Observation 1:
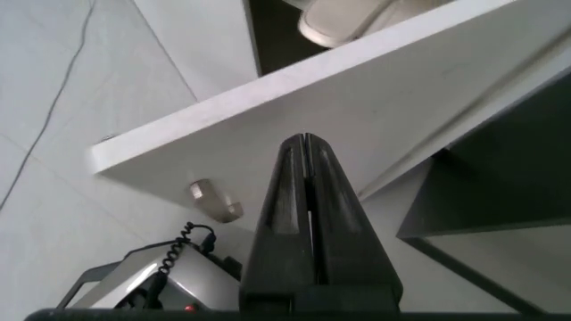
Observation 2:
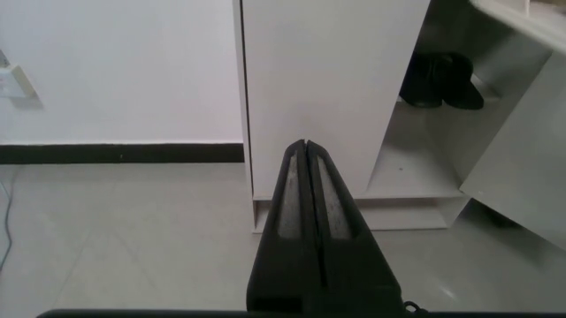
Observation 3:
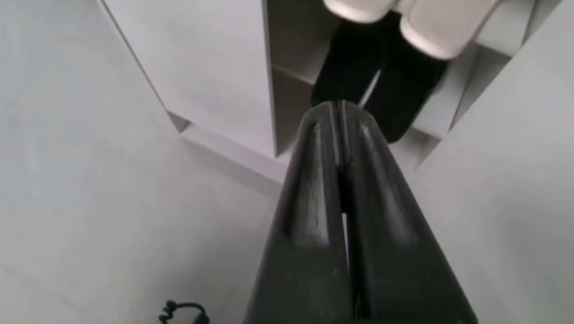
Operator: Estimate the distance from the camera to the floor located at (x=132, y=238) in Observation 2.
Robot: approximately 667 millimetres
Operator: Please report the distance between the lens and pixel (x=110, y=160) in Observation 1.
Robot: approximately 198 millimetres
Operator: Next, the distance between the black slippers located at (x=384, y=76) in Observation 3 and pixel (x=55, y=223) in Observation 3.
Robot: approximately 770 millimetres
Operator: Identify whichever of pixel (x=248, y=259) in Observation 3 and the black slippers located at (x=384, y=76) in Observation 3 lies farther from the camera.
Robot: pixel (x=248, y=259) in Observation 3
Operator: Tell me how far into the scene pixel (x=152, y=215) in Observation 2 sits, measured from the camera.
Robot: approximately 712 millimetres
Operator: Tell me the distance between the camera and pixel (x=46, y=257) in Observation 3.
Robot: approximately 931 millimetres
